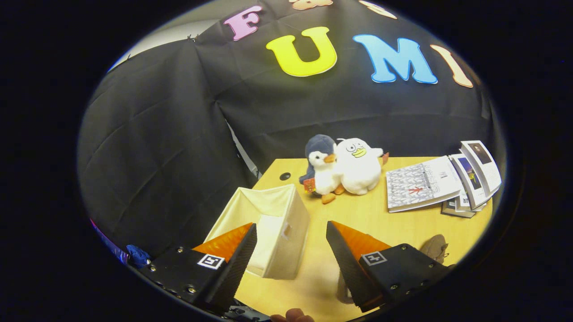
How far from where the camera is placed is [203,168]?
0.836 meters

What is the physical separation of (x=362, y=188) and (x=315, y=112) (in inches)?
17.78

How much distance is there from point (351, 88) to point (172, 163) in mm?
1033

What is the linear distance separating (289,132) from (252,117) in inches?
10.40

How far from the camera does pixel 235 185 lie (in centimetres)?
103.8

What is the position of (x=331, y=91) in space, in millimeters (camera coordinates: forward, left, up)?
(549, -177, 380)

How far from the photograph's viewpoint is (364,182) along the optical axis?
0.400 metres

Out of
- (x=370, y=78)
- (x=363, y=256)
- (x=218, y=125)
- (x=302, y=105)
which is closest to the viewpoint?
(x=363, y=256)

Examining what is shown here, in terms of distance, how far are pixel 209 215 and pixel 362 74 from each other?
1.250 m

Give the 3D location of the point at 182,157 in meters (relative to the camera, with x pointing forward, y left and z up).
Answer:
(0.712, 0.664, 0.064)

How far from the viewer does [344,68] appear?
1.483 feet

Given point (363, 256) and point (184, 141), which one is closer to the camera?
point (363, 256)

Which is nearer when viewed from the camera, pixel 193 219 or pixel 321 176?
pixel 321 176

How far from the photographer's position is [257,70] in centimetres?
60.6

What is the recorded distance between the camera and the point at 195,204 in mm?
770

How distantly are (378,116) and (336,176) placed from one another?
0.382m

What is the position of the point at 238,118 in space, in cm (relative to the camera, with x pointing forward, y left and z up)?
(88.0, 35.3, 36.5)

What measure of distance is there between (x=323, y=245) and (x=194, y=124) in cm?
100.2

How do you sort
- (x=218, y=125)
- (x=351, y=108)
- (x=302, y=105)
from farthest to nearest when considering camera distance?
1. (x=218, y=125)
2. (x=302, y=105)
3. (x=351, y=108)

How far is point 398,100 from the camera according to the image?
42.8 cm

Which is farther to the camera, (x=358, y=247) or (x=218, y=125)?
(x=218, y=125)

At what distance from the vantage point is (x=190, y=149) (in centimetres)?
75.3

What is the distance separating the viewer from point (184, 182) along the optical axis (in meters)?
0.719
